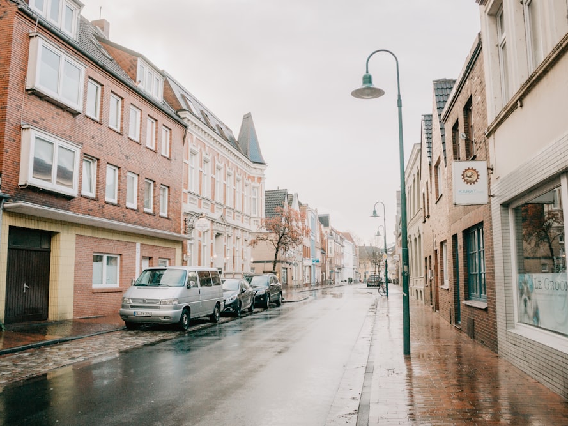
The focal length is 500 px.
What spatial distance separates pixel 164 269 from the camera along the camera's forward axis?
15236mm

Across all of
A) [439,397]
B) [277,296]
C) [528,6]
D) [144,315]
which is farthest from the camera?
[277,296]

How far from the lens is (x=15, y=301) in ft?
47.8

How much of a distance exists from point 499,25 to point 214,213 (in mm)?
22672

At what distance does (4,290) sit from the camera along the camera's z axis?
1365 cm

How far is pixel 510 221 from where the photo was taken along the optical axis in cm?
882

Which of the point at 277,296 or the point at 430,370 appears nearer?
the point at 430,370

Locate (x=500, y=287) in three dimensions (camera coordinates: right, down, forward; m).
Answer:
(3.93, 1.36, 9.03)

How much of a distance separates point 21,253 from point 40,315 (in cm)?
213

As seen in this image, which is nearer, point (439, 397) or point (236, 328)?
point (439, 397)

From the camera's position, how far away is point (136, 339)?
12658 millimetres

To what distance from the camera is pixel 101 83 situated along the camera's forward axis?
18873mm

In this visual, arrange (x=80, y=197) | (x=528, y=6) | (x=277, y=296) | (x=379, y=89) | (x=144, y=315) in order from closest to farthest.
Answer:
(x=528, y=6), (x=379, y=89), (x=144, y=315), (x=80, y=197), (x=277, y=296)

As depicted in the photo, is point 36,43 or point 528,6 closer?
point 528,6

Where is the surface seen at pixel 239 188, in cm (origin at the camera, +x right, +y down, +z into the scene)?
(-313, -177, 3560)

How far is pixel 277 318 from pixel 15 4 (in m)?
13.2

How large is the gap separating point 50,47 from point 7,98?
2.48 metres

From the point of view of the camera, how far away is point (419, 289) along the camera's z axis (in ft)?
94.1

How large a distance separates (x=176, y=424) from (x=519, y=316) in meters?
6.01

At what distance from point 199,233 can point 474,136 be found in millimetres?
18939

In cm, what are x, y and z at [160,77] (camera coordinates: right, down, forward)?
(-610, -666, 2466)

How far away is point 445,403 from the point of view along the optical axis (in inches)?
237

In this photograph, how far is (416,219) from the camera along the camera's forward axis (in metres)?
29.2
